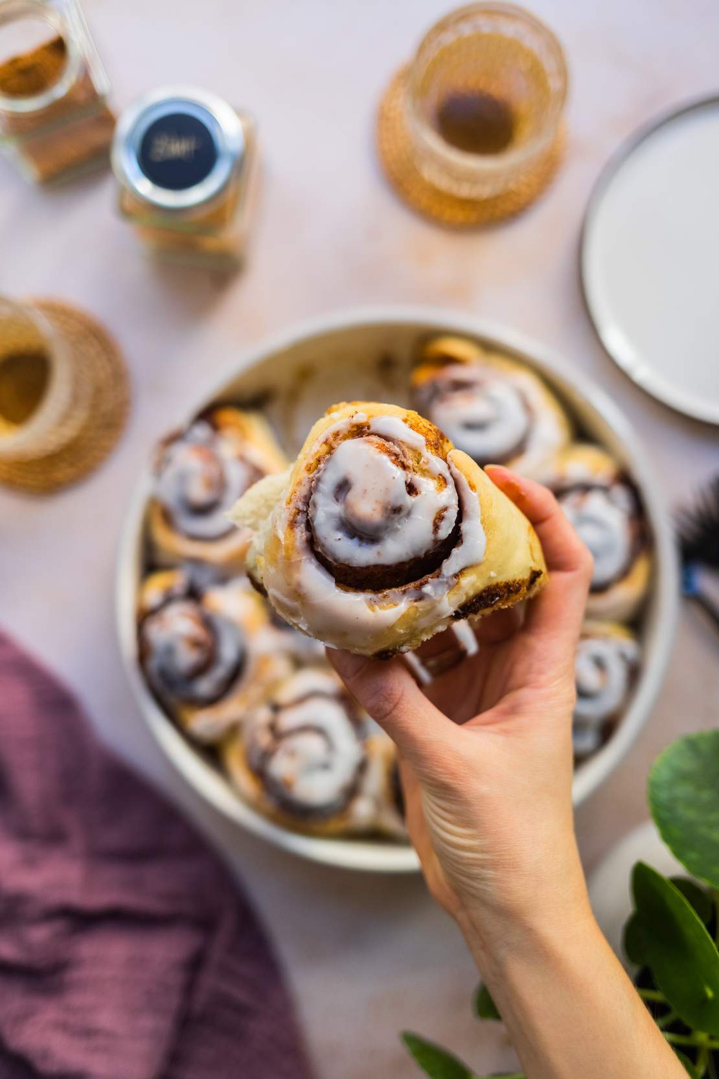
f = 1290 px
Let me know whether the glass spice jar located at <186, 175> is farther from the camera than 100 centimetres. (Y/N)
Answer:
N
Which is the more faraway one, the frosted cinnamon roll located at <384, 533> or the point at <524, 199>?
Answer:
point at <524, 199>
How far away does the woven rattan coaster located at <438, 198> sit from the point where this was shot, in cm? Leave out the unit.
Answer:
64.3
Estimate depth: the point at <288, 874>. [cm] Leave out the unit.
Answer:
64.0
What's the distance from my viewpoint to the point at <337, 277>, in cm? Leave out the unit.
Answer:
64.7
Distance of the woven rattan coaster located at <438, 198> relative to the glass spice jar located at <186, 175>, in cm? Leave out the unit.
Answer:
12.8
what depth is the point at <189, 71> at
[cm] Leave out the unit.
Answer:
65.9
